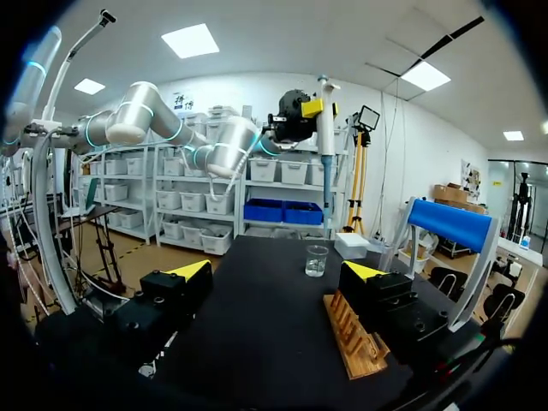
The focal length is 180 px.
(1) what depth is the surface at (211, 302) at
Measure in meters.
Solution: 0.350 meters.
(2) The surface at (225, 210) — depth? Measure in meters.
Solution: Roughly 2.014 meters from the viewpoint.
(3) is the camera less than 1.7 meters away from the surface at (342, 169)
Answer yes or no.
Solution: no
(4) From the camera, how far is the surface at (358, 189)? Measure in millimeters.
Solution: Approximately 2310 millimeters.
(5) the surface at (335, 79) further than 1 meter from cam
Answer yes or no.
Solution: yes
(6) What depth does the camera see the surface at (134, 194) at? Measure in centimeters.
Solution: Maybe 242.6 centimeters.
